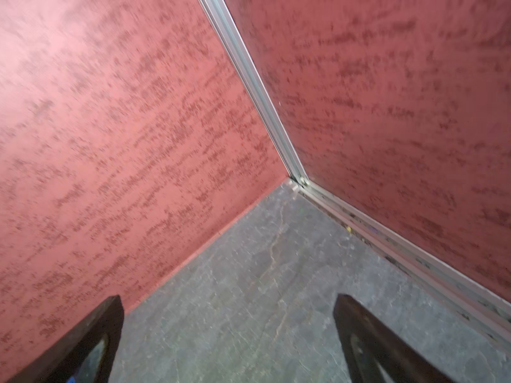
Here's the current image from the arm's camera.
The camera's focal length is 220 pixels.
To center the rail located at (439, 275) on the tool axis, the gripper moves 13 inches to the right and 7 inches down.
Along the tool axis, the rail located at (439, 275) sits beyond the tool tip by 7 inches.
